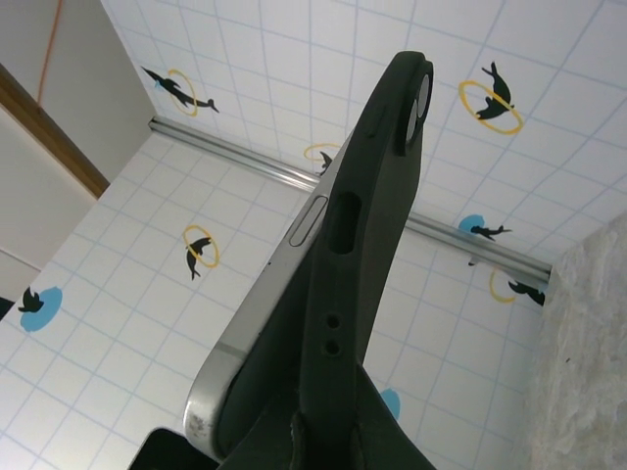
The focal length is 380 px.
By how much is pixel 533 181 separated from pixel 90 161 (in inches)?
86.44

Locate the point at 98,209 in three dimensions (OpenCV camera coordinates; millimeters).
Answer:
(-495, -60, 861)

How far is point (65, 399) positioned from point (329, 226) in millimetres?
817

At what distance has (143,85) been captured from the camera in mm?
856

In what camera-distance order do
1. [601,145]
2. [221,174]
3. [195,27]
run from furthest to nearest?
[221,174] > [195,27] > [601,145]

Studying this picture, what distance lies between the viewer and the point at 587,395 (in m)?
0.464

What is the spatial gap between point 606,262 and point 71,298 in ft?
3.111

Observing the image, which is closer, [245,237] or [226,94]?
[226,94]

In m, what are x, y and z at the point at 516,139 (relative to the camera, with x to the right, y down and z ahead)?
(0.287, -0.138, 0.548)

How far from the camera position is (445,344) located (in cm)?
72.8

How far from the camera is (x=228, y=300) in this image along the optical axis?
771mm

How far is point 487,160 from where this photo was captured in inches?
23.80

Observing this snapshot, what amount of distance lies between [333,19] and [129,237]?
2.005 ft

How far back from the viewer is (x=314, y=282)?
0.276 feet

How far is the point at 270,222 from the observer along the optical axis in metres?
0.844

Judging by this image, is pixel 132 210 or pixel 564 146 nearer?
pixel 564 146

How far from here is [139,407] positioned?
68.6 centimetres
